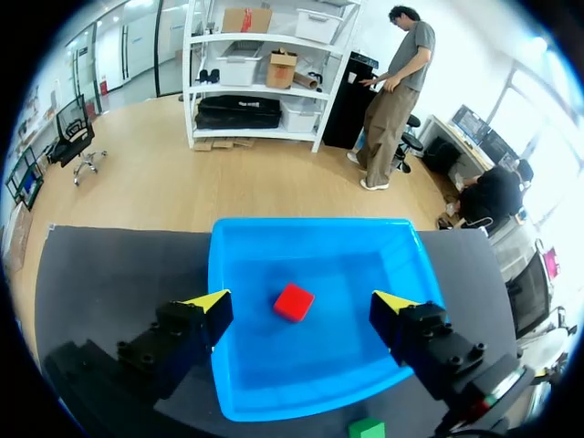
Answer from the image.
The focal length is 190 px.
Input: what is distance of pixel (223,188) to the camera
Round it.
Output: 119 cm
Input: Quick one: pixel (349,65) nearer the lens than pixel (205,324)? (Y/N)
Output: N
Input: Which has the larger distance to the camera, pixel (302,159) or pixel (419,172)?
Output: pixel (419,172)
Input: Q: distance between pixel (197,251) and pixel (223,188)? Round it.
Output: 109 cm
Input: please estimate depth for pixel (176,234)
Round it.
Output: 21 cm
